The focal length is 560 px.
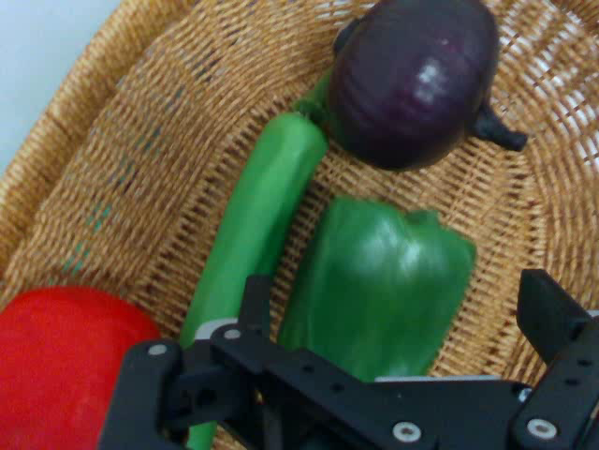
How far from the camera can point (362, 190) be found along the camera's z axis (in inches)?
11.26

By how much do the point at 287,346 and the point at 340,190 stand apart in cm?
9.7

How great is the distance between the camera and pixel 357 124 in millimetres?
230

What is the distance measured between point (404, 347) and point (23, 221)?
0.564 ft

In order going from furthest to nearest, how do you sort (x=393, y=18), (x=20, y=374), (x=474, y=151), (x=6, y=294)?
(x=474, y=151), (x=6, y=294), (x=393, y=18), (x=20, y=374)

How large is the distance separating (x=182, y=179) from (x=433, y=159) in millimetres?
125

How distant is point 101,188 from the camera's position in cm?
27.0

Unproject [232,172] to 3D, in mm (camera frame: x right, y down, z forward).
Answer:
(-35, -26, 289)

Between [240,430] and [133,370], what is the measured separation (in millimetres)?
32

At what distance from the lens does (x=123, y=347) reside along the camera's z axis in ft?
0.712

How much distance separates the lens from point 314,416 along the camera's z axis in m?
0.106

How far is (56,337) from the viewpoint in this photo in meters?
0.210

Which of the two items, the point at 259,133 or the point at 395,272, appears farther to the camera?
the point at 259,133

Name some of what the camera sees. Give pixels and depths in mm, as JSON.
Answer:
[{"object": "long light-green vegetable", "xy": [258, 216], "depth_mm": 253}, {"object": "dark purple onion", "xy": [412, 80], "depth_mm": 218}, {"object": "green bell pepper", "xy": [385, 282], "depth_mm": 206}, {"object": "red round fruit", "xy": [66, 366], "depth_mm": 206}]

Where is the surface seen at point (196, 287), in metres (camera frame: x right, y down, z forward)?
(-0.051, 0.031, 0.279)

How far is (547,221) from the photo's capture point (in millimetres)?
276

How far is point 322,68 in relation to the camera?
0.294 meters

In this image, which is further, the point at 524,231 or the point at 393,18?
the point at 524,231
